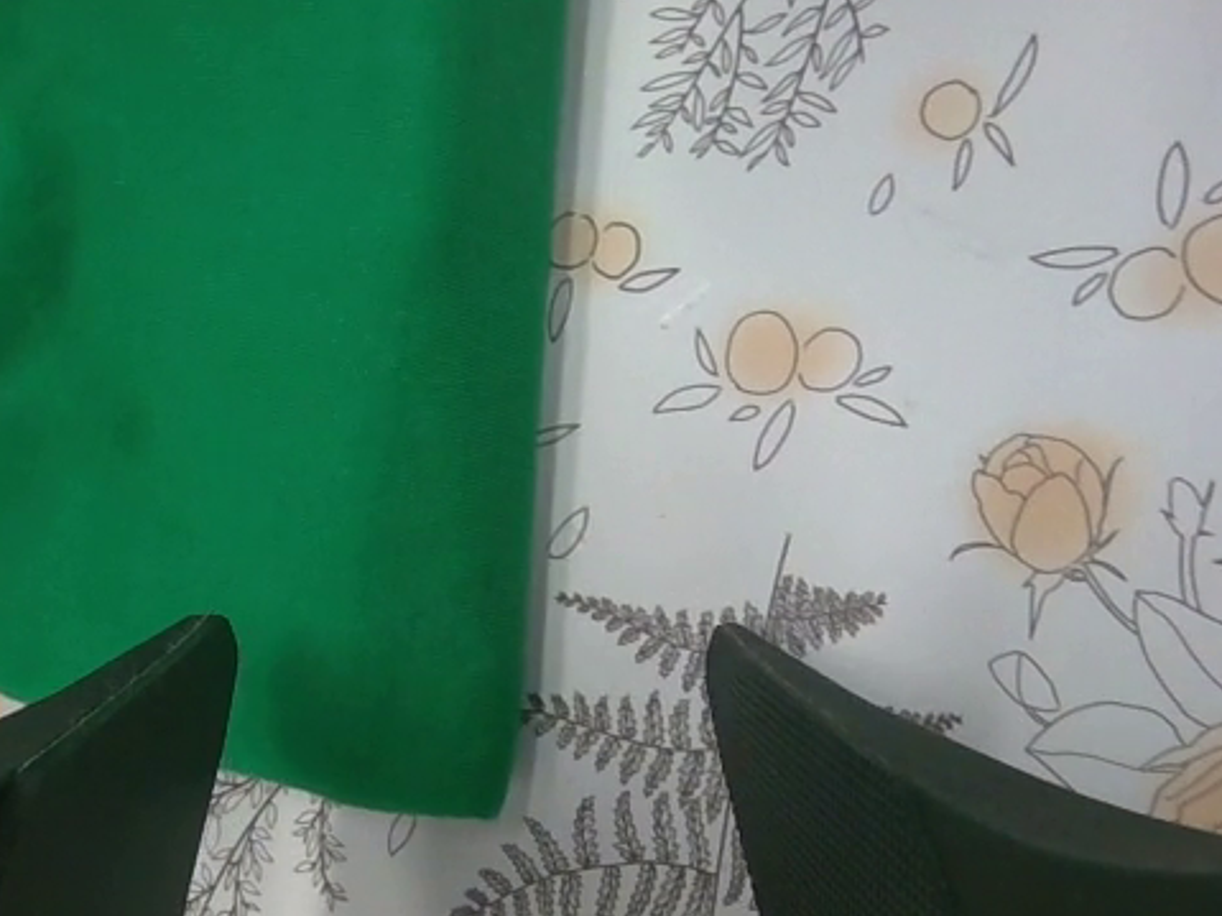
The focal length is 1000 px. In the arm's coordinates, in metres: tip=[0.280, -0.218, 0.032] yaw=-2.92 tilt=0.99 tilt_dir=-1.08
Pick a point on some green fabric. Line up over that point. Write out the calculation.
Green fabric: pixel (110, 258)
Spot straight below the gripper: (479, 640)
Offset right in the image ≈ -0.074 m
Offset up in the image ≈ 0.069 m
Image right, in the arm's axes = (cos(yaw), sin(yaw)) = (cos(-2.92), sin(-2.92)) = (-0.976, -0.220)
Image up, in the arm's axes = (-sin(yaw), cos(yaw)) = (0.220, -0.976)
Move = offset right × image right + offset up × image up = -0.074 × (-0.976, -0.220) + 0.069 × (0.220, -0.976) = (0.087, -0.051) m
New position = tip + move = (0.280, -0.218) + (0.087, -0.051) = (0.367, -0.269) m
Length of the move = √(0.087² + (-0.051)²) = 0.101 m
Lined up already (within 0.02 m)? 0.101 ≥ 0.02, so no
